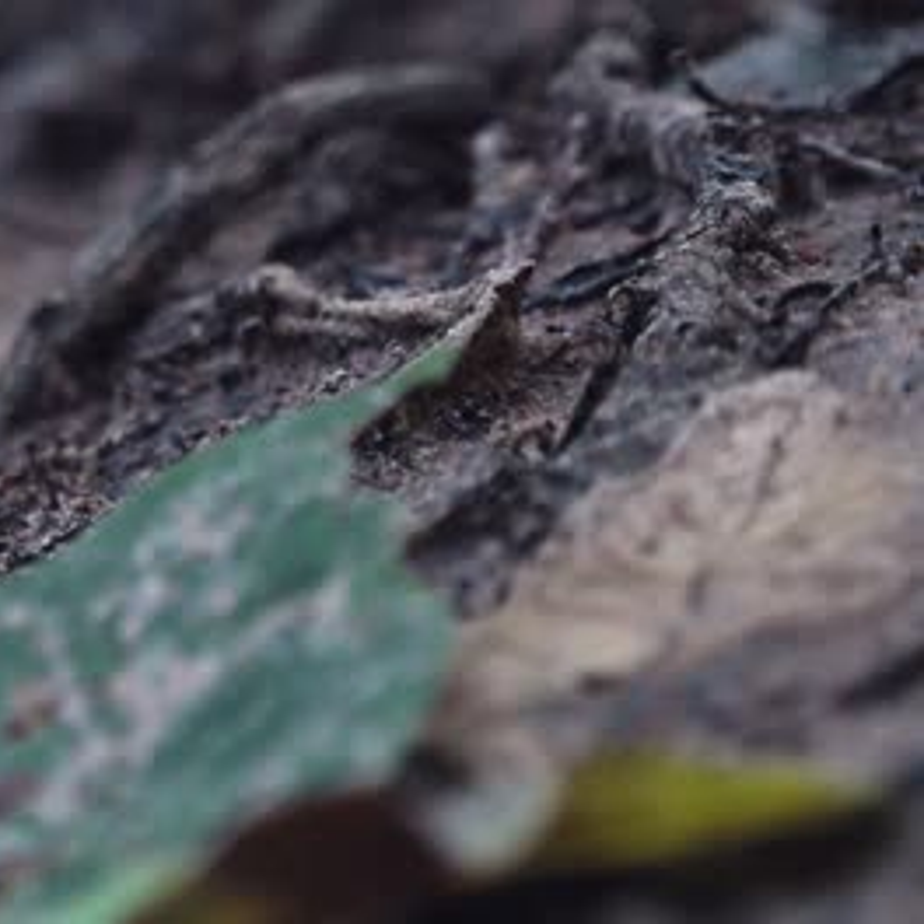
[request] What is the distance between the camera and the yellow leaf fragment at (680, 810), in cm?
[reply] 23.2 centimetres
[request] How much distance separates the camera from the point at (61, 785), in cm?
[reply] 25.1 centimetres
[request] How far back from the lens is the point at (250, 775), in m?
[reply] 0.240 metres
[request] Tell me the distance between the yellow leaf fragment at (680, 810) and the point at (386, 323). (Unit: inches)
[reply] 4.8 inches
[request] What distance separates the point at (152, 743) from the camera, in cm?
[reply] 25.1 centimetres
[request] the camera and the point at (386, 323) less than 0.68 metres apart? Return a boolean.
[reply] True
